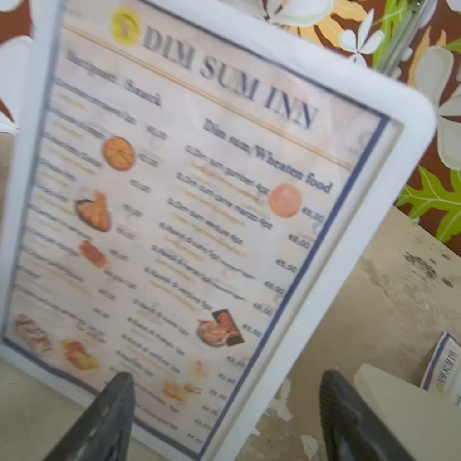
<question>I'd like the distance from the camera to the framed menus seen at (216, 159).</question>
<answer>13.5 cm</answer>
<question>What does the framed menus seen at (216, 159) measure across?</question>
<answer>16.2 cm</answer>
